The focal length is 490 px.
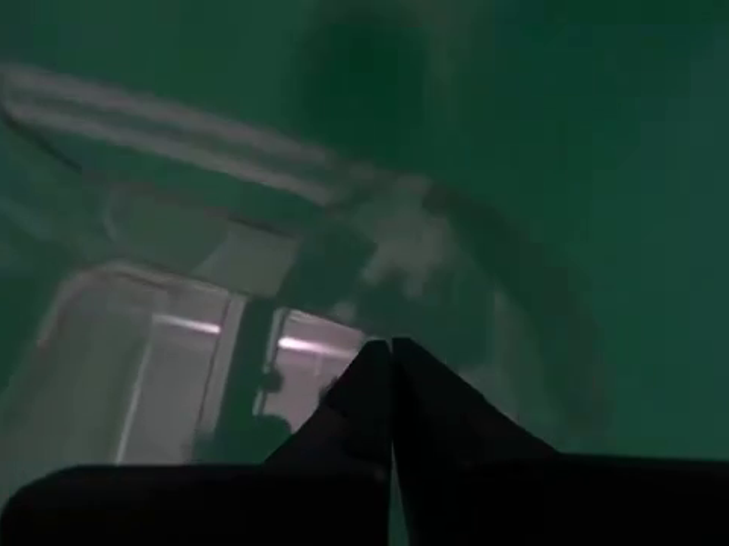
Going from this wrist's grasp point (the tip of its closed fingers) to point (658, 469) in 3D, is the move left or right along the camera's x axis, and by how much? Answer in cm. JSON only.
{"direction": "right", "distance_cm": 1.8}

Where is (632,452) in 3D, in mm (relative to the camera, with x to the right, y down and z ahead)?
(90, 61, 172)

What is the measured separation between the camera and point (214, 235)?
194mm

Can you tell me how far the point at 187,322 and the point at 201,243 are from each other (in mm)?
32

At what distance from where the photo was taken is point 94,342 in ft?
0.59

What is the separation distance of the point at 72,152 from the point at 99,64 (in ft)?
0.14

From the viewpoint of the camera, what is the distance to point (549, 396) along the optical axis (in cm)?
17.7

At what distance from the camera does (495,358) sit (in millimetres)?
181

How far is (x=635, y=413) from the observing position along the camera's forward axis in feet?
0.57

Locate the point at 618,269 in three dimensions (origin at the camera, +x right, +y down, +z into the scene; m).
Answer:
(0.093, -0.001, 0.188)

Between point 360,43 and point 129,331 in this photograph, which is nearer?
point 129,331

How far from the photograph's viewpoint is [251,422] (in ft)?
0.57

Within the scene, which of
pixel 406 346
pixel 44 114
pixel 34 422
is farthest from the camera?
pixel 44 114

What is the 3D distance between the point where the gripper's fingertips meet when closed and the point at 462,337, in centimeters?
8.1

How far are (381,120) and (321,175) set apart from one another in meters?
0.03

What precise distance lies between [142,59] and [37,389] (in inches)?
5.74

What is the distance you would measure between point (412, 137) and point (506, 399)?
108mm

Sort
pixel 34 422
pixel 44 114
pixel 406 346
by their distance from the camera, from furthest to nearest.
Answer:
pixel 44 114 → pixel 34 422 → pixel 406 346

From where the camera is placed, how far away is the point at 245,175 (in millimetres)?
200

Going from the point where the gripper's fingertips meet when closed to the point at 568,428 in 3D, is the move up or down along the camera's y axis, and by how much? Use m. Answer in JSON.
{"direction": "down", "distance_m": 0.034}

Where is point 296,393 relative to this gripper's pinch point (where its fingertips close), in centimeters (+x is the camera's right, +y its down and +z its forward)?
(-2.7, 2.4, 6.7)

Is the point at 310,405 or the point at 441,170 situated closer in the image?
the point at 310,405

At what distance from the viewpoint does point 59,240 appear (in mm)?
192

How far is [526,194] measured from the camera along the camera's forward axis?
0.647 ft

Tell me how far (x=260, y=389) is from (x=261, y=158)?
0.305ft

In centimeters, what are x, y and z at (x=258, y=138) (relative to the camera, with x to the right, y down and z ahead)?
(-4.4, -5.6, 20.3)

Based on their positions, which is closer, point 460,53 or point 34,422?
point 34,422
